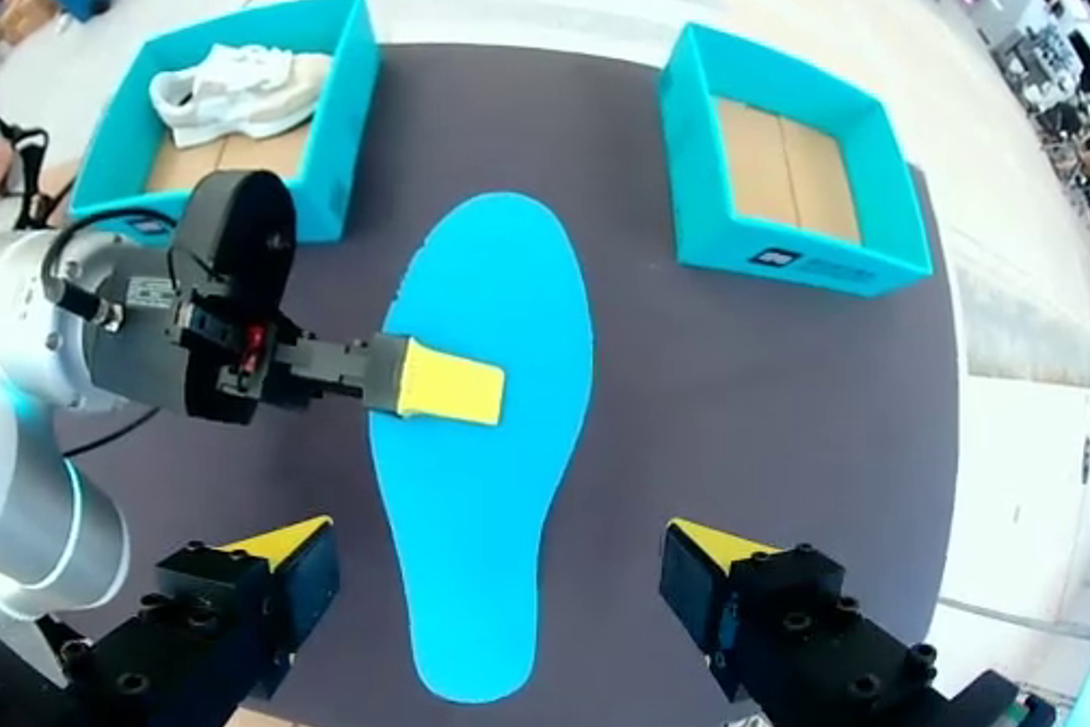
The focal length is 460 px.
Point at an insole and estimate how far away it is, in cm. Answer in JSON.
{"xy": [494, 293], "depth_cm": 18.5}
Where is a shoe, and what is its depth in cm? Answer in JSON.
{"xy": [251, 89], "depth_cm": 43.7}
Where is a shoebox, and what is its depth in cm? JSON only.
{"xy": [790, 180], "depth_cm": 54.9}
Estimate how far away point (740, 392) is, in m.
0.510
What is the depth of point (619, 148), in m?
0.541
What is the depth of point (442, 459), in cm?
17.0
